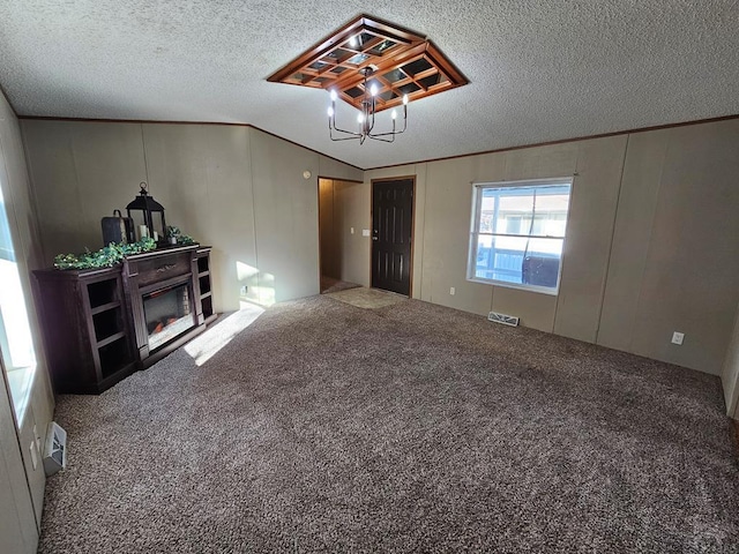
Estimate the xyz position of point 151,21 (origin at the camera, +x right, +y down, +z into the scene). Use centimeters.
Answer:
(-136, -160, 191)

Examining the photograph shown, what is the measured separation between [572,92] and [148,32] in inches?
127

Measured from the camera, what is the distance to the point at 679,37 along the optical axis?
1832 mm

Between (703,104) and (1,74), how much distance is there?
5.56m

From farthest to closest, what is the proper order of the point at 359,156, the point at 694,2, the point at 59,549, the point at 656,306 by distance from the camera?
the point at 359,156
the point at 656,306
the point at 694,2
the point at 59,549

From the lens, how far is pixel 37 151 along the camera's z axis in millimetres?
3312

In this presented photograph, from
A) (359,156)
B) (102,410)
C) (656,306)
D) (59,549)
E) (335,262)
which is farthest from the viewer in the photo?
(335,262)

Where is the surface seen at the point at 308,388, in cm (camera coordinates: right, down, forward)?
(-51, 94, 259)

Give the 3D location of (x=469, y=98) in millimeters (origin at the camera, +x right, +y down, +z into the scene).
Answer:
(959, -1713, 2934)

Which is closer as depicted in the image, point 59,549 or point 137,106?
point 59,549

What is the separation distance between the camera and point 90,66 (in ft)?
7.81

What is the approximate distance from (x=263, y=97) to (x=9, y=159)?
2.14m

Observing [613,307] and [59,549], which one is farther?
[613,307]

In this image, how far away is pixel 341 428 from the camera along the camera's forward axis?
2.11 metres

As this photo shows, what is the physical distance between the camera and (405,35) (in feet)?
6.89

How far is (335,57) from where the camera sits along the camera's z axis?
2510 millimetres

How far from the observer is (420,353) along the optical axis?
328cm

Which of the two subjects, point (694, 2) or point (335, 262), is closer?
point (694, 2)

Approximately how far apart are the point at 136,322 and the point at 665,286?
5124 mm

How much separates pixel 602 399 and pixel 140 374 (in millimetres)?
3993

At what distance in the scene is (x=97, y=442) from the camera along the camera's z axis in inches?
77.1

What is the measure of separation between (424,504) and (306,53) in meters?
3.11

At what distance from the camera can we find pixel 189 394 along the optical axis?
2.49 m
